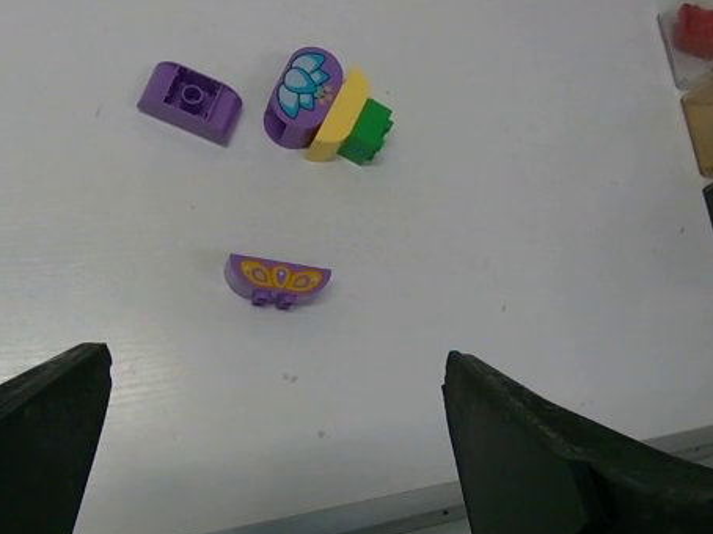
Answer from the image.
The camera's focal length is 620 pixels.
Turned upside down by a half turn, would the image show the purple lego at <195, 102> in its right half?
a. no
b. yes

b

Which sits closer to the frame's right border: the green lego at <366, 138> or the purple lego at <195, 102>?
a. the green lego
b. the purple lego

a

